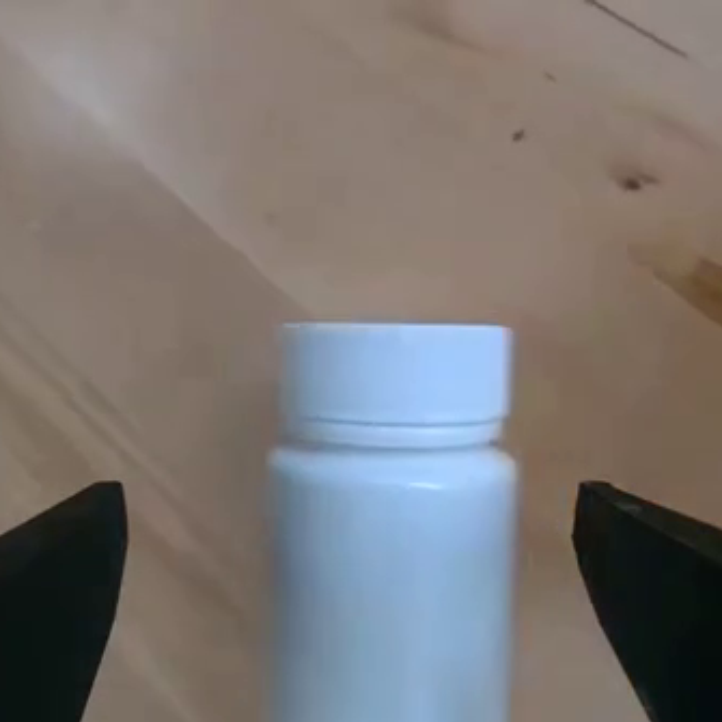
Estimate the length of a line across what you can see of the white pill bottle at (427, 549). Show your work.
True span: about 3.6 cm
Endpoints: (274, 549), (514, 549)
Apparent span = 514 - 274 = 240 px
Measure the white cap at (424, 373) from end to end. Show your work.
True span: about 3.4 cm
Endpoints: (283, 373), (509, 373)
Apparent span = 509 - 283 = 226 px
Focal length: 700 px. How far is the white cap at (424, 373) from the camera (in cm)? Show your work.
Depth = focal length * true span / apparent span = 700 * 3.4 / 226 = 10.5 cm
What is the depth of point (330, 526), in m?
0.097
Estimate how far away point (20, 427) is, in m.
0.171
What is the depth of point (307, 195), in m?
0.137
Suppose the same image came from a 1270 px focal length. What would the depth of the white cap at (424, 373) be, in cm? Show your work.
Depth = focal length * true span / apparent span = 1270 * 3.4 / 226 = 19.1 cm
